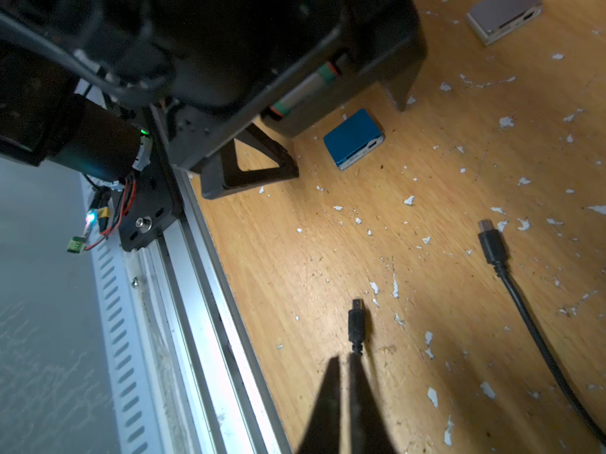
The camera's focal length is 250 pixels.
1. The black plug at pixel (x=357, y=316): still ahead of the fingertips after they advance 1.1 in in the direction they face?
Yes.
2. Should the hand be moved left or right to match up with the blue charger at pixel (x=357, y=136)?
right
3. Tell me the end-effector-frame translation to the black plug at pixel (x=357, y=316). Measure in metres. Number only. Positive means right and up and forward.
(0.012, -0.035, 0.060)
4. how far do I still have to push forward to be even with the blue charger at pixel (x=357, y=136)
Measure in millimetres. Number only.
144
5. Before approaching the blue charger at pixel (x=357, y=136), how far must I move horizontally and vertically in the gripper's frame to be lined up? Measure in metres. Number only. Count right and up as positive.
(0.014, 0.057)
